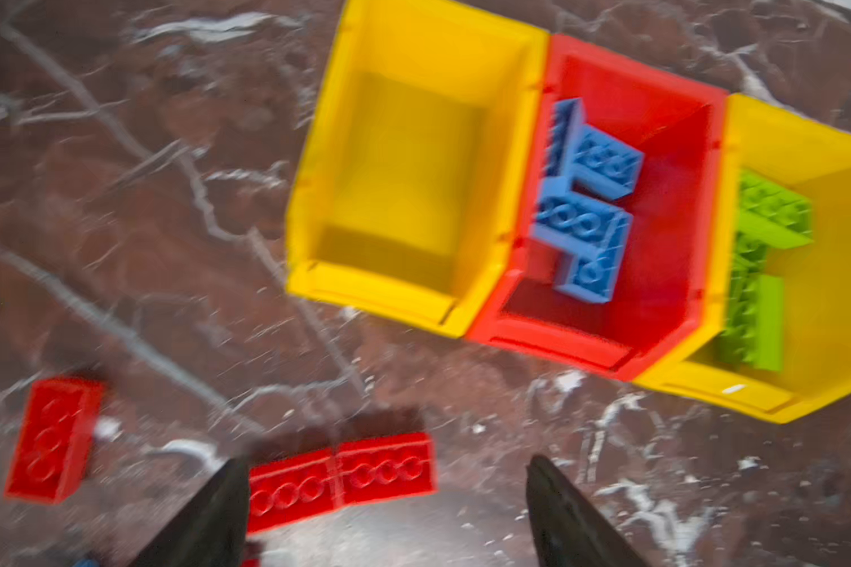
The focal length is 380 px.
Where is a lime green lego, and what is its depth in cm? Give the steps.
Position in the image: (773, 213)
Edges: (761, 240), (785, 188)
Apparent span = √((785 - 761)² + (240 - 188)²) = 57 px
Real span ≈ 4.0 cm
Depth = focal length × real span / apparent span = 380 × 4.0 / 57 = 26.7 cm
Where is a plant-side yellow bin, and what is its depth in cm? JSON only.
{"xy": [408, 182], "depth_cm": 29.0}
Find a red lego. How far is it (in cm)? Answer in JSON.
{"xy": [48, 466], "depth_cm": 23.0}
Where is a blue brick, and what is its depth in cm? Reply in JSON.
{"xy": [608, 161], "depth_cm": 28.2}
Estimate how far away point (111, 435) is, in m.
0.26
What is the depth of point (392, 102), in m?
0.29
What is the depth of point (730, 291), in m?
0.29
